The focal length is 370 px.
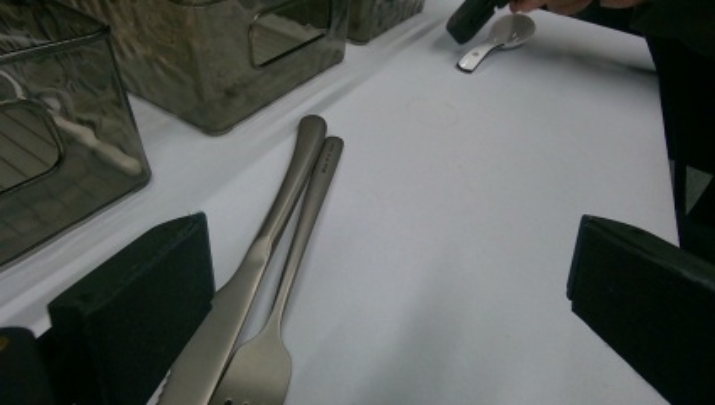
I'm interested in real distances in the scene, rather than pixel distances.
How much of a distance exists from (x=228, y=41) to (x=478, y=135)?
6.83 inches

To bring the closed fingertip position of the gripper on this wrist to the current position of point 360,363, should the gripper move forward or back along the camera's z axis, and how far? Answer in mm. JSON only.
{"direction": "forward", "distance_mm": 26}

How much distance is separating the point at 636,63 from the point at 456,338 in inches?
16.38

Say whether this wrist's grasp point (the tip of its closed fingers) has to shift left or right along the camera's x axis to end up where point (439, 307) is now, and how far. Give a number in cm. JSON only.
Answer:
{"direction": "right", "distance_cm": 2.6}

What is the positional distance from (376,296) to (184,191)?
0.370 ft

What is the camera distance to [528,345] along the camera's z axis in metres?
0.15

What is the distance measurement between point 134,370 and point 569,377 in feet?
0.51

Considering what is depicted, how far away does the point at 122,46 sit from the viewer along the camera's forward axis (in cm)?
21.5

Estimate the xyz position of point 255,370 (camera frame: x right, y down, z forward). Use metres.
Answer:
(-0.036, 0.059, 0.129)

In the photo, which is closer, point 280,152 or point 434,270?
point 434,270

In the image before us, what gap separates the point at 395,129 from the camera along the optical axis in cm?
25.5

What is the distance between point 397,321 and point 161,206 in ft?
0.42

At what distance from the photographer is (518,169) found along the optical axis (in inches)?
9.41

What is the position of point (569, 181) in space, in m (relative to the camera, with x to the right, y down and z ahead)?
(0.138, -0.014, 0.237)

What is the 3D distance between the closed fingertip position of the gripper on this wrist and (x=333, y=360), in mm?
61

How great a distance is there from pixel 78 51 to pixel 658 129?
0.39 meters

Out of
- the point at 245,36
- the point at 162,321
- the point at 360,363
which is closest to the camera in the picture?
the point at 162,321

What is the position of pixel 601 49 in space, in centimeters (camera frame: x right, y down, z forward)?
(27.7, -17.4, 41.3)

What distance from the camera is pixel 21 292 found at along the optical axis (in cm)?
14.2

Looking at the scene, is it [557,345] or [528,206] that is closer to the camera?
[557,345]

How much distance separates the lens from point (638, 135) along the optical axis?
0.951 feet

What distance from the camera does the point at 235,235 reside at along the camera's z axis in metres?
0.17

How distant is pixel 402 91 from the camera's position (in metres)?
0.29

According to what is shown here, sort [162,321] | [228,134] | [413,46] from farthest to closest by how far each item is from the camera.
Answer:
1. [413,46]
2. [228,134]
3. [162,321]

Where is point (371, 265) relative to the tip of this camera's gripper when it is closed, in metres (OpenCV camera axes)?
(-0.003, 0.022, 0.059)

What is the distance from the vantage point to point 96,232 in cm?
16.6

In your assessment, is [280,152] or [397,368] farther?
[280,152]
